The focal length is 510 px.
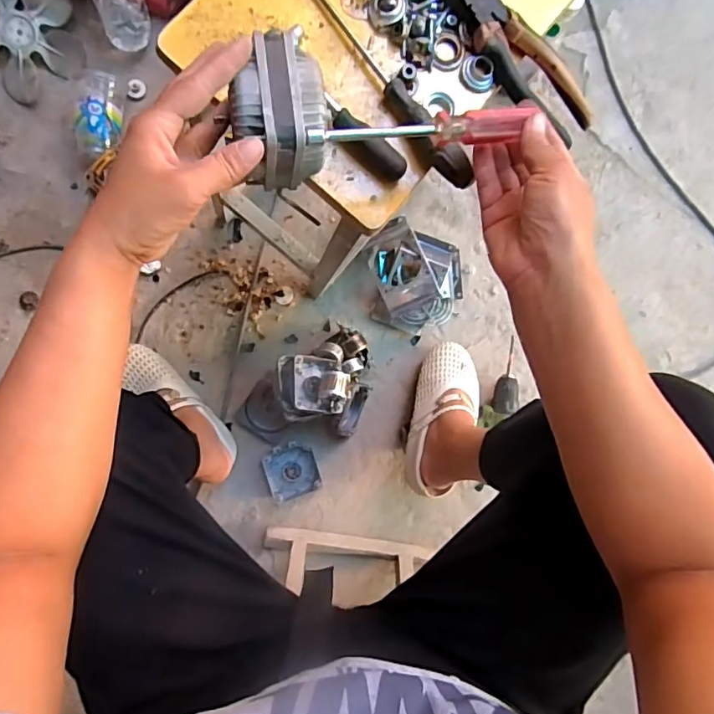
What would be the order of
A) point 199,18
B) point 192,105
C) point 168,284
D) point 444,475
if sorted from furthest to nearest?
point 168,284 > point 444,475 > point 199,18 > point 192,105

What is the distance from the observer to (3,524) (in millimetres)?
276

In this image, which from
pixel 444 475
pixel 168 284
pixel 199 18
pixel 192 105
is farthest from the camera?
pixel 168 284

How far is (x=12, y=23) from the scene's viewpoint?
74.5cm

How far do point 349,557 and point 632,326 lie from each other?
65.3 centimetres

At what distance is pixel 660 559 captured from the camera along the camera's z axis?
1.042 ft

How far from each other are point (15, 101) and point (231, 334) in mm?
494

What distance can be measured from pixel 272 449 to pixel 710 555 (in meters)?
0.625

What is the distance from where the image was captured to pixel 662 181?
3.035 ft

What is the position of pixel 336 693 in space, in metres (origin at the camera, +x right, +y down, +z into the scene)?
(-0.011, 0.184, 0.277)

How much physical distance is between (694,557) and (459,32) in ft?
1.424

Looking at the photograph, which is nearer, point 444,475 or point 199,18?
point 199,18

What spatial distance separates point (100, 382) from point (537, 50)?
1.464 feet

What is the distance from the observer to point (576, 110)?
0.460 meters

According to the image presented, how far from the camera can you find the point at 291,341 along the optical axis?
0.850m

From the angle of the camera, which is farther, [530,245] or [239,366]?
[239,366]

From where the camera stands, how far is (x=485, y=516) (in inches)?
18.80

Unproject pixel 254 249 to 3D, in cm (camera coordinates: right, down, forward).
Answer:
(-17.3, -17.9, 83.7)

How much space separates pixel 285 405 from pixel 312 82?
1.584 ft

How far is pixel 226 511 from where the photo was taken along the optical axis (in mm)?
835

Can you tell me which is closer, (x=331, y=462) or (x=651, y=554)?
(x=651, y=554)

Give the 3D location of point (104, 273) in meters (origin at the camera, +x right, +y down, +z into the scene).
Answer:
(-0.157, -0.052, 0.308)

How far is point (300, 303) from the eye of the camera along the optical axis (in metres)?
0.852
